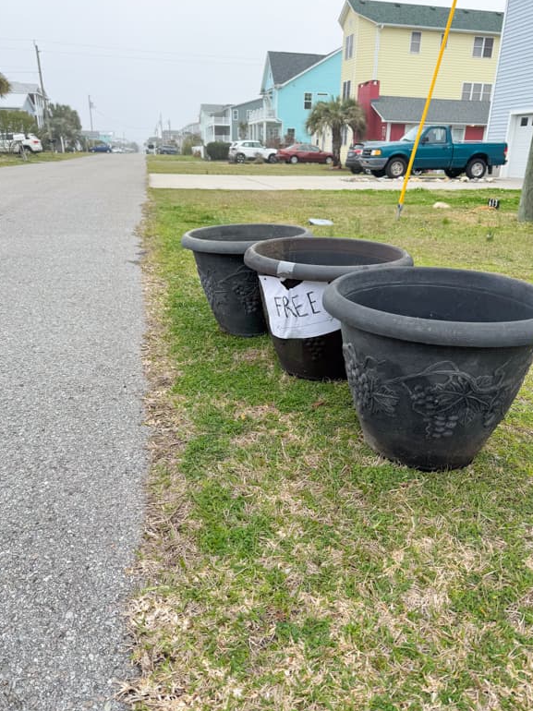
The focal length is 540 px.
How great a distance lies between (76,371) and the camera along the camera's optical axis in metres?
3.34

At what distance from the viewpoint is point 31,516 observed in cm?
203

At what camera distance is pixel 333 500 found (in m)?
2.12

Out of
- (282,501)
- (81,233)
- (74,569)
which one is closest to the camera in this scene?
(74,569)

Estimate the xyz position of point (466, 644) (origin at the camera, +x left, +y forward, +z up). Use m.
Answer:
(-0.57, 1.52, -0.82)

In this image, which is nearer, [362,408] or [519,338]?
[519,338]

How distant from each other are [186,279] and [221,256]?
2.12 metres

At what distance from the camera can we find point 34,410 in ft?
9.31

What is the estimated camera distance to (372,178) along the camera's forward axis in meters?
20.1

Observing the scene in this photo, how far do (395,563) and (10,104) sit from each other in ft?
244

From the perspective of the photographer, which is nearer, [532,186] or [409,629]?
[409,629]

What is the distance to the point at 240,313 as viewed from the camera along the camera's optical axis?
3710 millimetres

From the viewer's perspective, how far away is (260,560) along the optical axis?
181cm

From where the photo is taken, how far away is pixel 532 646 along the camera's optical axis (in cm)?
151

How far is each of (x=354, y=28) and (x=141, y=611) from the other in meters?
35.2

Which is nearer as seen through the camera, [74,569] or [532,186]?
[74,569]

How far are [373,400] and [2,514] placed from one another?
1489mm

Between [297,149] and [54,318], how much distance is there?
32.0 metres

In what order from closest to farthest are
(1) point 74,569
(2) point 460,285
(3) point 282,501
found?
(1) point 74,569, (3) point 282,501, (2) point 460,285

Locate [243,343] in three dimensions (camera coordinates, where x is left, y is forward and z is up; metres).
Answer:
(0.16, 3.76, 0.09)

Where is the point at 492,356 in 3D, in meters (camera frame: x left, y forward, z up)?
(-0.79, 1.89, 0.00)

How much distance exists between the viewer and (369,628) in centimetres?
157

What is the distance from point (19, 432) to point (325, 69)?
4597 cm
